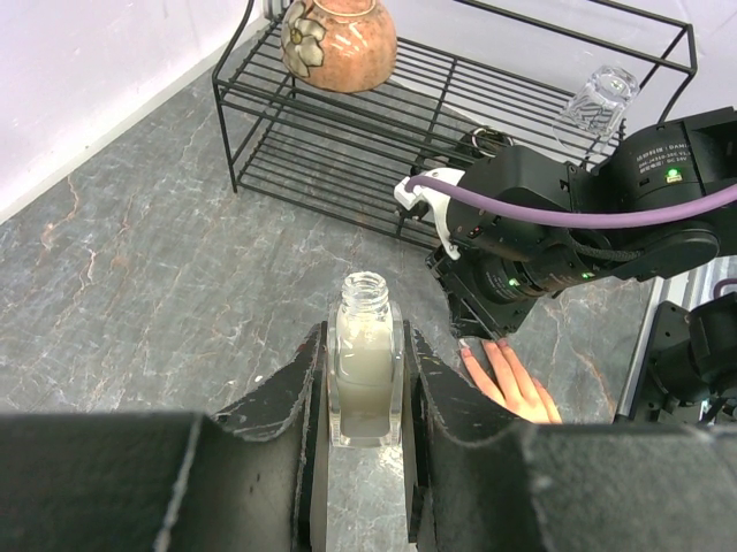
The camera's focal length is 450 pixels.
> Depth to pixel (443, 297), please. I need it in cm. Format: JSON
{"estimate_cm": 54.2}
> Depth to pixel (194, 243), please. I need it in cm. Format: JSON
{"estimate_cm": 53.3}
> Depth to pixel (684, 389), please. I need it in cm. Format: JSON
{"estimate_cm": 48.7}
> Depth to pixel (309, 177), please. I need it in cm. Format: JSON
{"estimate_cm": 59.9}
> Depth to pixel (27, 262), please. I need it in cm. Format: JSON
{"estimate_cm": 49.3}
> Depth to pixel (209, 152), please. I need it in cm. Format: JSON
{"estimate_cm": 60.1}
